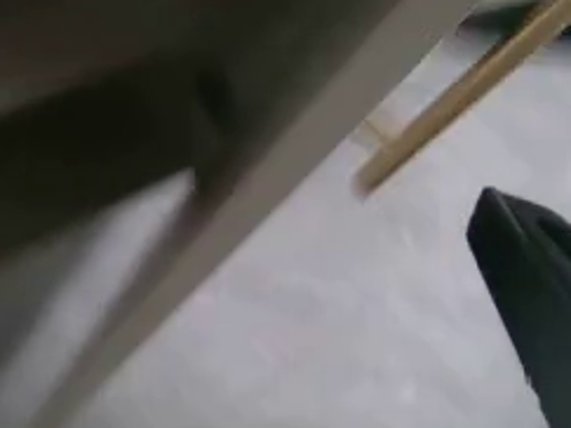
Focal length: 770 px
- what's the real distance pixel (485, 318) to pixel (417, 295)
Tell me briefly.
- approx 139 mm
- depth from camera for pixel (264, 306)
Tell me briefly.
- Depth: 949 mm.
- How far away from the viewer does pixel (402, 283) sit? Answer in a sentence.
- I'd estimate 1105 mm.
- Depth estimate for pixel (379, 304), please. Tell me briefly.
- Around 1064 mm.
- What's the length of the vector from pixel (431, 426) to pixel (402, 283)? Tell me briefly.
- Estimated: 196 mm.
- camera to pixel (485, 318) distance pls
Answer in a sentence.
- I'd say 1187 mm.
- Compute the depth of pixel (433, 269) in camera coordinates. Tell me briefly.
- 1150 mm from the camera.
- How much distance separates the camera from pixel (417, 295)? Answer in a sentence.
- It's roughly 1111 mm from the lens.
